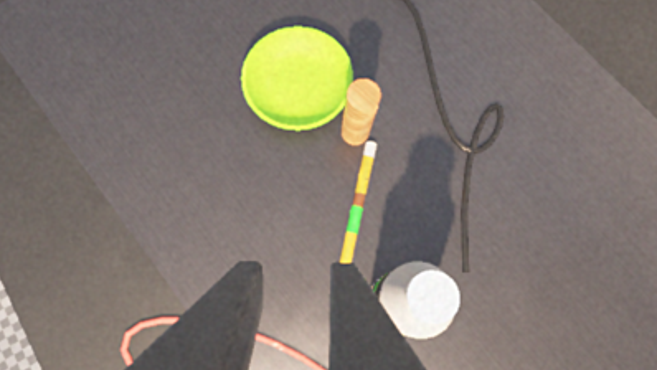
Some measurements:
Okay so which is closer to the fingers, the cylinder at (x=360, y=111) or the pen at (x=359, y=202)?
the cylinder
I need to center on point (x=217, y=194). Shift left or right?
left
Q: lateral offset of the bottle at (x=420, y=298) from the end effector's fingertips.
6.2cm right
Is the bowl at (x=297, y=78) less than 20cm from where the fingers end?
no
